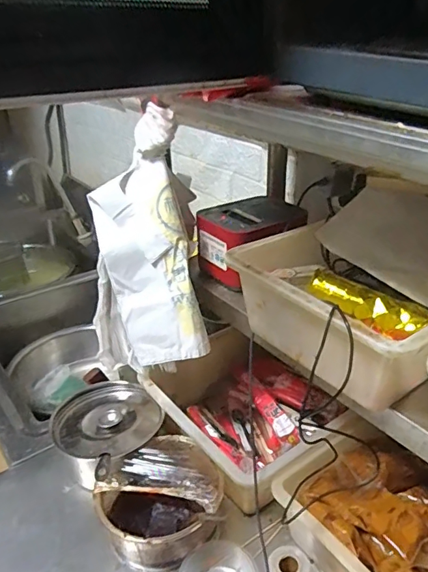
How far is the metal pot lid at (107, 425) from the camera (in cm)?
78.6
